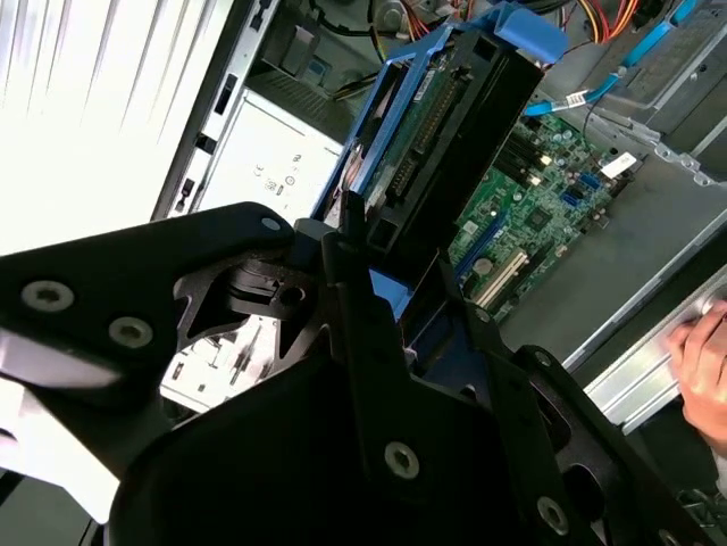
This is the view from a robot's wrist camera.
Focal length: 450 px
| the surface at (180, 66) z distance from camera | 43.4 cm. |
| Euclidean distance the surface at (678, 396) to the surface at (339, 289) | 66.5 cm. |
| estimated depth of the surface at (442, 63) | 13.7 cm. |
